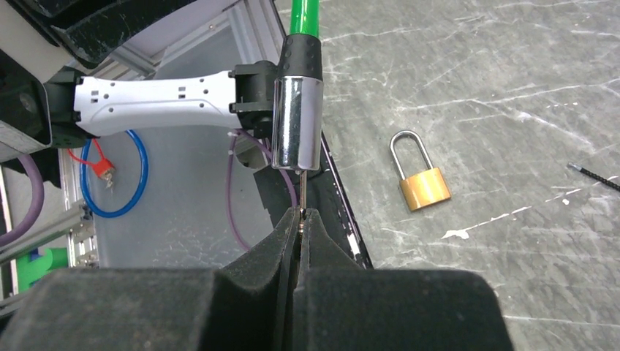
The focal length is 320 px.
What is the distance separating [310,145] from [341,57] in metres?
0.44

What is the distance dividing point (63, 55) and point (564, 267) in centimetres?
50.5

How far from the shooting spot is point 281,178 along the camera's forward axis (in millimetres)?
518

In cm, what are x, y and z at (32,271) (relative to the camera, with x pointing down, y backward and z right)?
(21.5, -69.2, -62.4)

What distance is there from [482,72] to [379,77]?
0.481 ft

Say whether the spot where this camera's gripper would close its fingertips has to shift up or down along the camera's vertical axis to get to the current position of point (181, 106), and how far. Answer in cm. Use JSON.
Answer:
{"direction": "up", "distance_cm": 10.3}

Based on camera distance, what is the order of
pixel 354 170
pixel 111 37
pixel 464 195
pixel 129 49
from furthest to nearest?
pixel 129 49, pixel 354 170, pixel 464 195, pixel 111 37

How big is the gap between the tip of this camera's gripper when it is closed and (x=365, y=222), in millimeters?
330

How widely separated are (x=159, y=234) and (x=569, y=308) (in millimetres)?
626

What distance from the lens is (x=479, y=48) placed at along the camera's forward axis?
1.500 feet

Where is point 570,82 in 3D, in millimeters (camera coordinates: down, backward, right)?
(-119, -410, 333)

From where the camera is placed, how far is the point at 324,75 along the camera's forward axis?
534mm

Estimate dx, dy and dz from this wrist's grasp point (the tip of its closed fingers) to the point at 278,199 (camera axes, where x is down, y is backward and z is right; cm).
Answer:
(2.3, -36.4, -5.5)

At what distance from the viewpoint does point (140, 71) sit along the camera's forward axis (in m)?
0.66

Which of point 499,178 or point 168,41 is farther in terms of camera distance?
point 168,41

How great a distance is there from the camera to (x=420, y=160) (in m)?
0.46

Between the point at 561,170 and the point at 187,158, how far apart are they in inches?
23.01

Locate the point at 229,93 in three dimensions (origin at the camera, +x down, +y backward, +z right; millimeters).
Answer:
(-100, -395, -107)

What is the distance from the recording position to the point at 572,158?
39.4 centimetres

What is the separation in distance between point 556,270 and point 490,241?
0.252ft

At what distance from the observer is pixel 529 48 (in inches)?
17.10

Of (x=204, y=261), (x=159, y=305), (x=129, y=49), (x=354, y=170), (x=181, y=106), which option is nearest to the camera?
(x=159, y=305)

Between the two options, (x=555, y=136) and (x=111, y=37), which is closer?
(x=111, y=37)

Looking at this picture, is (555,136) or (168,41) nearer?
(555,136)

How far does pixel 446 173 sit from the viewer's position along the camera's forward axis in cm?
44.0

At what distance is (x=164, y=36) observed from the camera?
64.1cm

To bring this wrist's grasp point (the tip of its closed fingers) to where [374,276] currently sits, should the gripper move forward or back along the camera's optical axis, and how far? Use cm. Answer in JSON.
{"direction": "back", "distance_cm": 11.6}
